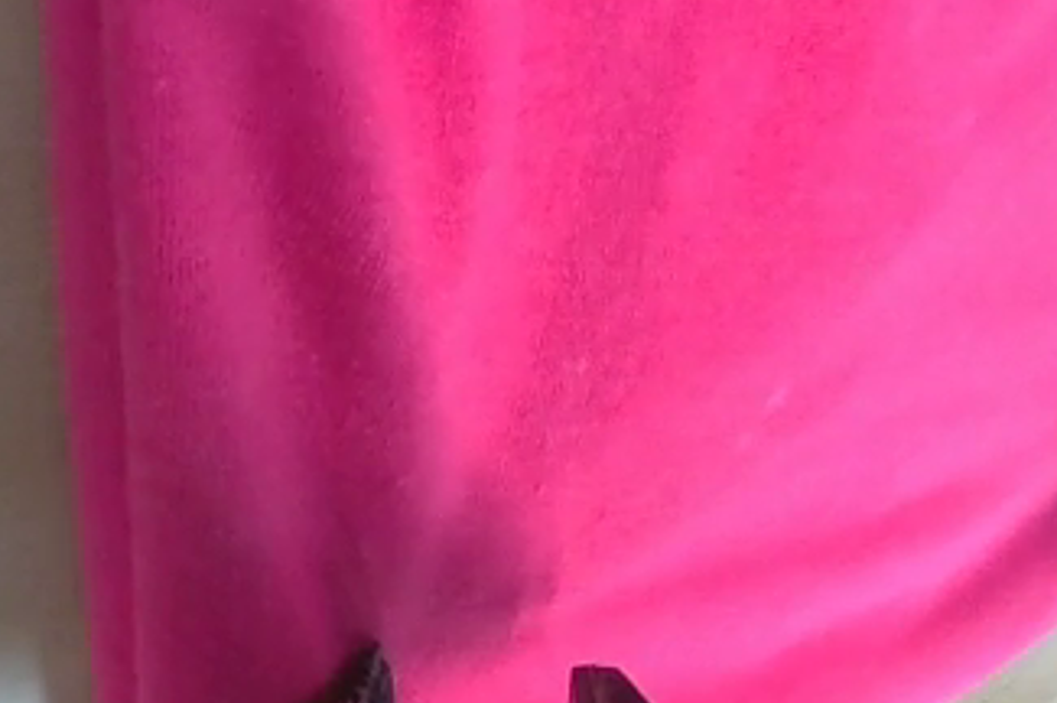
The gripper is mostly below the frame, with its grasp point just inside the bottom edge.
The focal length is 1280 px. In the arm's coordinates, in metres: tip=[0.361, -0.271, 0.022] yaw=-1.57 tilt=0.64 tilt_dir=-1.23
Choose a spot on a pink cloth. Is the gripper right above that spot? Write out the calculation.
Pink cloth: at (648, 177)
Going straight down, the gripper lands at: (455, 654)
Gap right in the picture ≈ 0.024 m
Gap up in the picture ≈ 0.054 m
Picture right, in the arm's axes = (cos(yaw), sin(yaw)) = (cos(-1.57), sin(-1.57)) = (0.001, -1.000)
Picture up, in the arm's axes = (-sin(yaw), cos(yaw)) = (1.000, 0.001)
Move = gap right × picture right + gap up × picture up = 0.024 × (0.001, -1.000) + 0.054 × (1.000, 0.001) = (0.054, -0.024) m
Target = tip + move = (0.361, -0.271) + (0.054, -0.024) = (0.415, -0.295) m
Distance to move = √(0.054² + (-0.024)²) = 0.059 m
Lined up (within 0.02 m)? 0.059 ≥ 0.02, so no
